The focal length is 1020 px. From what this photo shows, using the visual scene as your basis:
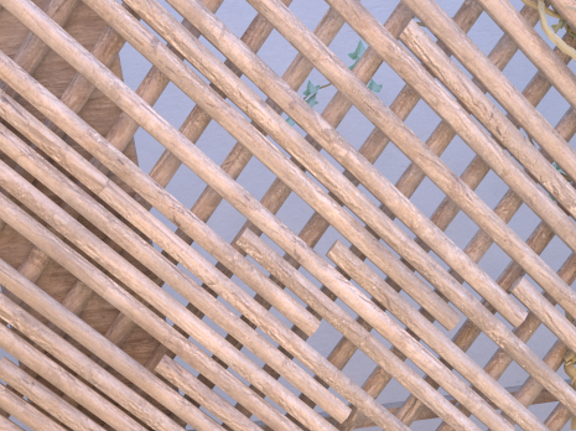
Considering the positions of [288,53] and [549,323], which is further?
[288,53]

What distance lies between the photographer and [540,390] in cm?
188

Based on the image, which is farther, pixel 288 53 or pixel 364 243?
pixel 288 53

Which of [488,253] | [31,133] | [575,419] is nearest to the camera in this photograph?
[31,133]

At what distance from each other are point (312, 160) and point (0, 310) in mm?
535

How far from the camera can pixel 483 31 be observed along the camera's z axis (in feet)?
10.8

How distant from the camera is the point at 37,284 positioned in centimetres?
181

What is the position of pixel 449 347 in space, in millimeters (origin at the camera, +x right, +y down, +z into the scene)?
(269, 202, 1796)

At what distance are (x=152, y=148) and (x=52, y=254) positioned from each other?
1.55m

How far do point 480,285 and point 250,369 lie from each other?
0.41 metres

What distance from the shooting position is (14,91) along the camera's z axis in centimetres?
179

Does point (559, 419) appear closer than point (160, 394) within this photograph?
No

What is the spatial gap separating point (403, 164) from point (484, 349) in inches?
22.8

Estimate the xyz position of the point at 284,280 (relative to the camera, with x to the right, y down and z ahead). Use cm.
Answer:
(-1, 10, 177)

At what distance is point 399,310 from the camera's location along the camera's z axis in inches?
70.4

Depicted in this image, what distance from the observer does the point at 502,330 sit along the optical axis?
1.81 metres

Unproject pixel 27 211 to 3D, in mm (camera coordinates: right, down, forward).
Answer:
(-407, 4, 1809)

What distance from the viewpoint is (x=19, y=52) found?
1.79 metres

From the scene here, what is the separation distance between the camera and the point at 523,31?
182 cm

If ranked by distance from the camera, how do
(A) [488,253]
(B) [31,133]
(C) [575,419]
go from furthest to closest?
1. (A) [488,253]
2. (C) [575,419]
3. (B) [31,133]

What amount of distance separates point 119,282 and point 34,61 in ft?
1.06

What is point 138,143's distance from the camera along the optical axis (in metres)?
3.26

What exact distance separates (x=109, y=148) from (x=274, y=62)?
1575mm
